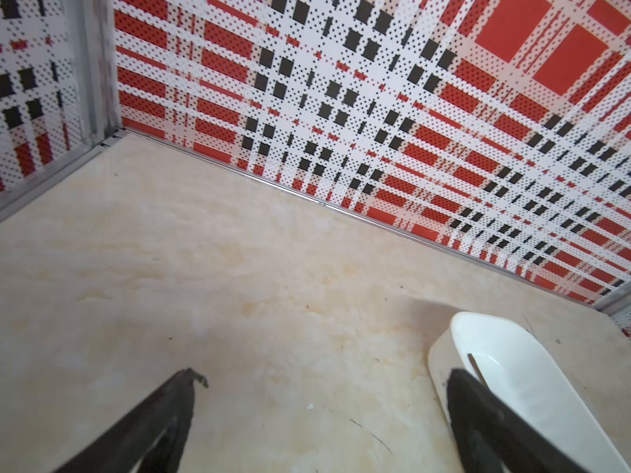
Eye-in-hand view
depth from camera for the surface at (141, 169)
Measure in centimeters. 36.6 centimeters
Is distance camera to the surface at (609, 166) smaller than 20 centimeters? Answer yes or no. no
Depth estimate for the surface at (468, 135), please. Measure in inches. 17.7 inches
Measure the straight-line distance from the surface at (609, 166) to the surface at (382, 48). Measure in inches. 18.8 inches
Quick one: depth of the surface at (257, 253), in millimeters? 344 millimeters
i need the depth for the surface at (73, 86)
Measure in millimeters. 361 millimeters
